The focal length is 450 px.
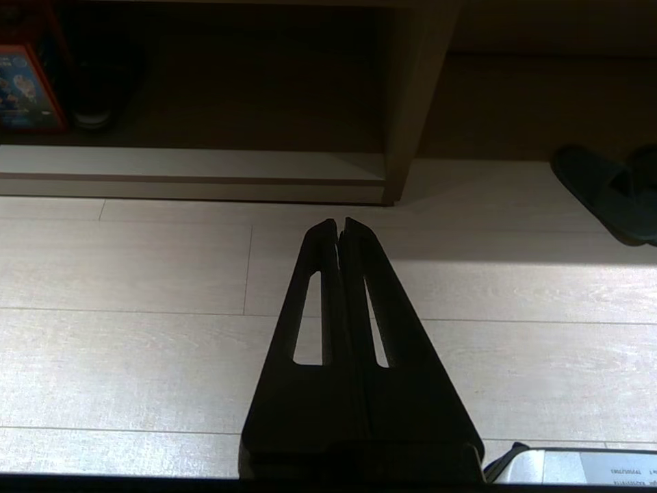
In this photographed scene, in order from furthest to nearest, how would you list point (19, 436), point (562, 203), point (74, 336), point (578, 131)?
point (578, 131) > point (562, 203) > point (74, 336) > point (19, 436)

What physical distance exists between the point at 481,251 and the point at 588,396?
0.298 metres

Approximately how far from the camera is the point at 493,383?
73.7cm

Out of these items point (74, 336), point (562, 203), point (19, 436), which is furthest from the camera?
point (562, 203)

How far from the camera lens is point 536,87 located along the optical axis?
114.9cm

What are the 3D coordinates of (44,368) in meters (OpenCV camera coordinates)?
(-0.466, 0.200, 0.694)

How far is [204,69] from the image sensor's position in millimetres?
1003

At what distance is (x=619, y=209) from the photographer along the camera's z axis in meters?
0.925

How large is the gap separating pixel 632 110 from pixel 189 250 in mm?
1087

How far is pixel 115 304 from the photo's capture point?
0.765 metres

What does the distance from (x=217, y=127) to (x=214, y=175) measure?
0.423ft

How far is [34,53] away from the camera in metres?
0.744

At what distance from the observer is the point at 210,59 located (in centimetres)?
102.3

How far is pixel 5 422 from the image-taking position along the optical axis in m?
0.646

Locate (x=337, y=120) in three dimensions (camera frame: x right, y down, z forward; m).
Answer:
(0.018, -0.261, 0.934)

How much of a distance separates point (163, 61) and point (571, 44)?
3.340 ft

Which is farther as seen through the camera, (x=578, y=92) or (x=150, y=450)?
(x=578, y=92)

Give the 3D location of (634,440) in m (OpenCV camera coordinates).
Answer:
(0.457, 0.291, 0.690)

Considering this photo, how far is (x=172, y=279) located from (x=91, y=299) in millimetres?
145

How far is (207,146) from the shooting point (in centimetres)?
87.6

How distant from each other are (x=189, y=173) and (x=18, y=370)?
17.46 inches

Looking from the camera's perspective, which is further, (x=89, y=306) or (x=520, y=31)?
(x=520, y=31)

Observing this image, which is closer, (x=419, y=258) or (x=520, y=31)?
(x=419, y=258)
